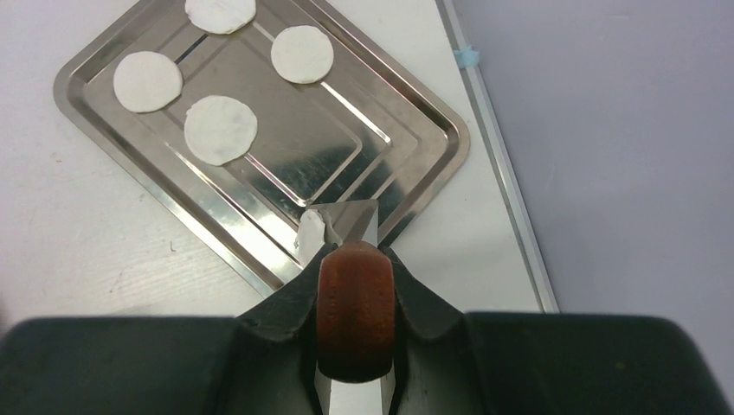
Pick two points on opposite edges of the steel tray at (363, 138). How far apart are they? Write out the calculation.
Actual size: about 26.2 cm
Edges: (174, 213), (349, 22)
Apparent size = sqrt((349 - 174)^2 + (213 - 22)^2) = 259 px
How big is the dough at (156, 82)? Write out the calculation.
Actual size: about 6.6 cm
Edges: (113, 82), (182, 82)
Apparent size = 182 - 113 = 69 px
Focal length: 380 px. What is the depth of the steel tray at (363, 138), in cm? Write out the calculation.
Depth = focal length * actual size / apparent size = 380 * 26.2 / 259 = 38.4 cm
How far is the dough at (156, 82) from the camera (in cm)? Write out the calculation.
Depth = focal length * actual size / apparent size = 380 * 6.6 / 69 = 36.3 cm
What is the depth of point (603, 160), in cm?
29.5
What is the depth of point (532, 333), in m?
0.033
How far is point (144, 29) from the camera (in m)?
0.377
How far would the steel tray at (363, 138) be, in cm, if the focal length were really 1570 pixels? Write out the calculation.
Depth = focal length * actual size / apparent size = 1570 * 26.2 / 259 = 158.8 cm
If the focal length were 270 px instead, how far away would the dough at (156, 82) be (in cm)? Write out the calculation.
Depth = focal length * actual size / apparent size = 270 * 6.6 / 69 = 25.8 cm
